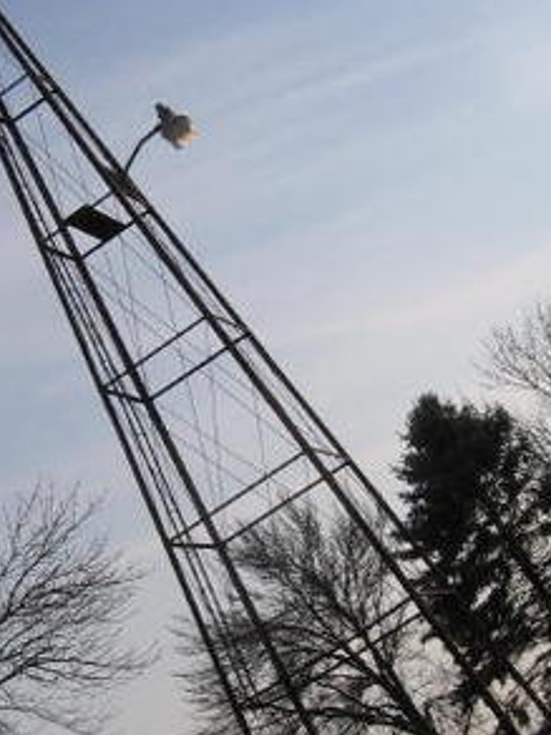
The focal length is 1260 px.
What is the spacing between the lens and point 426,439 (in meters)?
27.4

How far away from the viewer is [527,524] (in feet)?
89.2

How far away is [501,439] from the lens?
27627 millimetres

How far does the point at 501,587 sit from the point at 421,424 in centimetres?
386

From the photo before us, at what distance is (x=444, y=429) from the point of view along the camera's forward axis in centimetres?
2723

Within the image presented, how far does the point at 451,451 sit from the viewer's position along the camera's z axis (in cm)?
2675

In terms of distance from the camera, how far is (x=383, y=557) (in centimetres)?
1013

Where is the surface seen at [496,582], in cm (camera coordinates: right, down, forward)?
(465, 456, 2666)

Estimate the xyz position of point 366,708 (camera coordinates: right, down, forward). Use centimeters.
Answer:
(154, 585, 2148)

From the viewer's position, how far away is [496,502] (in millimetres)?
26885

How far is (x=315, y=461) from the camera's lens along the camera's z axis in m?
10.6

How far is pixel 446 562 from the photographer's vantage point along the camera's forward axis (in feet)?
86.0

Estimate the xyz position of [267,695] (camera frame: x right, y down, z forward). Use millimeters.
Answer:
(-71, 2960, 11255)
